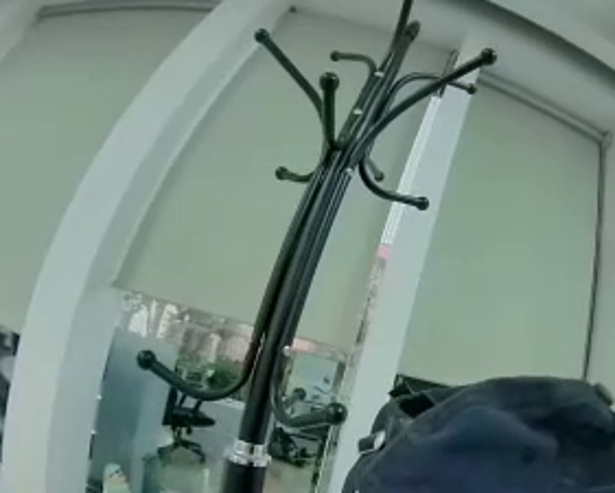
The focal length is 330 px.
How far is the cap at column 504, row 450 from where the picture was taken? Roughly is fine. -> From the viewpoint of this photo, the cap at column 504, row 450 is 0.11 m away.
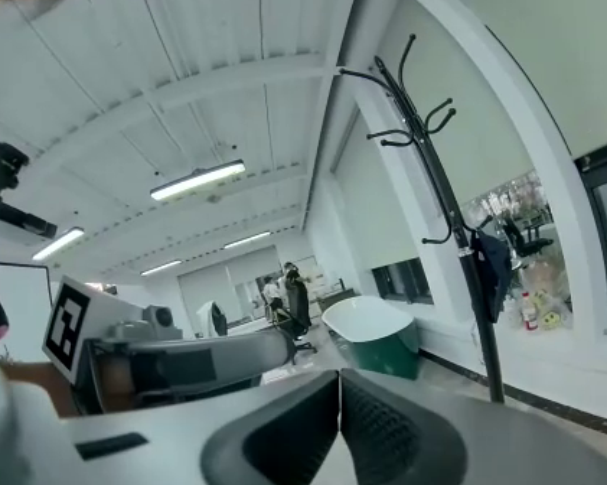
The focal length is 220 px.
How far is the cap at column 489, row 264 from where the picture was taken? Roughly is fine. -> From the viewpoint of this photo, the cap at column 489, row 264 is 0.50 m away.
